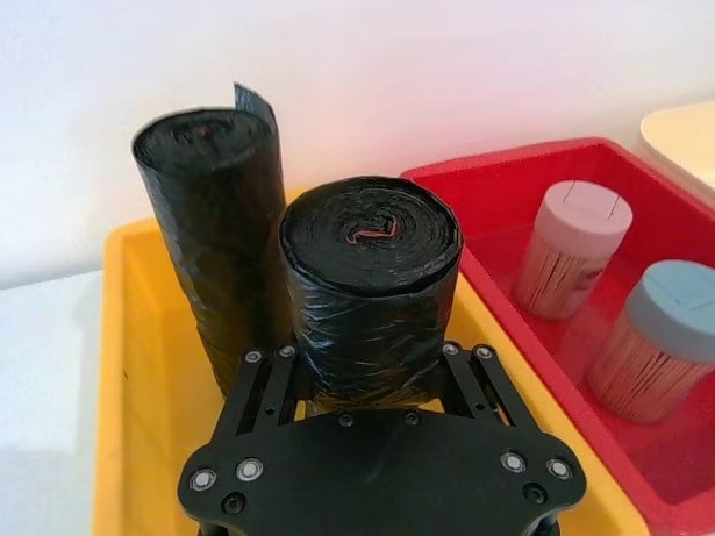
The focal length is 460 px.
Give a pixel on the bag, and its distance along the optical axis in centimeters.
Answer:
(369,281), 11.9 centimeters

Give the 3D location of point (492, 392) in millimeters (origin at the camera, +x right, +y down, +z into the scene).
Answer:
(43, 40, 146)

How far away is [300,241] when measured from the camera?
130 millimetres

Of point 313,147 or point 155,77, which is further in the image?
point 313,147

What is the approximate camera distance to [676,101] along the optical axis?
1.626 ft

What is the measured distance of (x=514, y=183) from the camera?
1.326 ft

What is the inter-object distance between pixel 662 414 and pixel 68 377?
0.378 m

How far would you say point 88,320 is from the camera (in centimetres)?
32.9

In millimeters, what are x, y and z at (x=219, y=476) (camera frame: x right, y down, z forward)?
(-32, 49, 106)

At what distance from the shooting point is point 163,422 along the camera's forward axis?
0.883ft

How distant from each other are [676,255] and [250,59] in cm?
35.9

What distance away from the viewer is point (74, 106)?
0.989 feet

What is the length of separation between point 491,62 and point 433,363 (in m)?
0.315

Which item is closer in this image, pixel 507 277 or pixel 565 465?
pixel 565 465

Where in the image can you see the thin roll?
[205,224]

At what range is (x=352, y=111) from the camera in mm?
369

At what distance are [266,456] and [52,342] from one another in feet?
0.886

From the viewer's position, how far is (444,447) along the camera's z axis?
0.369ft

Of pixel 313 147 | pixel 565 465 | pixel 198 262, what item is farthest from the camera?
pixel 313 147
